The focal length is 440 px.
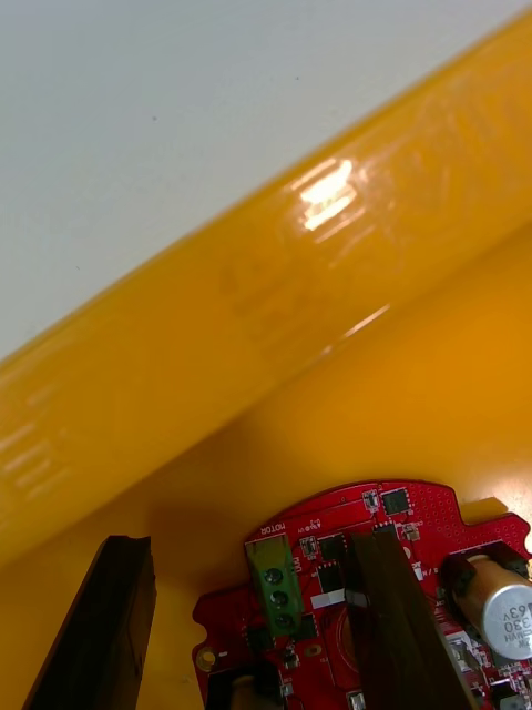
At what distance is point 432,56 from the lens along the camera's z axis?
10.0cm

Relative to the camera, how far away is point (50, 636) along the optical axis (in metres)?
0.108

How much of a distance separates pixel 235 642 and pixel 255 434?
0.168 feet

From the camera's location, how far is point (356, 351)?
0.104 metres

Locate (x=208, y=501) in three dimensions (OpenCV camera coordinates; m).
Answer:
(-0.011, 0.039, 0.107)

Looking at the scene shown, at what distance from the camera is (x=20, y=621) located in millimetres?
107

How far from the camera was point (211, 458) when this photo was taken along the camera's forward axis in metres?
0.105

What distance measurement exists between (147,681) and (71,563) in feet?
0.123

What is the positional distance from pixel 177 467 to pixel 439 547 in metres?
0.067

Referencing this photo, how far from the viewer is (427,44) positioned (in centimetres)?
9.9

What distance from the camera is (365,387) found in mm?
105

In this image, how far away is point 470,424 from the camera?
10.8cm

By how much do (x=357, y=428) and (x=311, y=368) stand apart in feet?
0.062

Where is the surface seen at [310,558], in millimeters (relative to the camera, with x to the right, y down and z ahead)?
(14, 52, 106)
